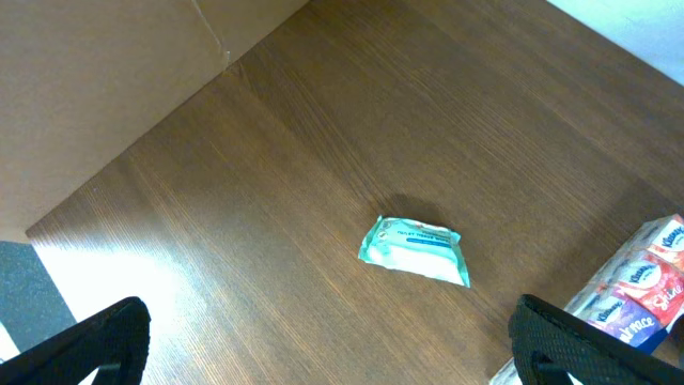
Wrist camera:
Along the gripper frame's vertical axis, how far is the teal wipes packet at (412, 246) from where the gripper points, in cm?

The up/down offset of the teal wipes packet at (412, 246) from the tool axis, in the gripper frame, is 15.3 centimetres down.

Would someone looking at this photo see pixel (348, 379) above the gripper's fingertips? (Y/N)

N.

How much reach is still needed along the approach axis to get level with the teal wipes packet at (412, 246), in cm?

25.4 centimetres or so.

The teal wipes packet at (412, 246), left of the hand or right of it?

Right, that's it.

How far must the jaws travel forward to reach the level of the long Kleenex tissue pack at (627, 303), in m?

Around 0.188 metres forward.

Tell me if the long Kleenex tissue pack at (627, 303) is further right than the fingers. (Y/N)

Y.

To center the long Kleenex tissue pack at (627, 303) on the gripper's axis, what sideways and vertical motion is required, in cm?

Move the gripper 28.3 centimetres right and 17.5 centimetres down.

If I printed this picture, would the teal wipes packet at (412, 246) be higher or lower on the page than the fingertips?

The teal wipes packet at (412, 246) is higher in the picture.

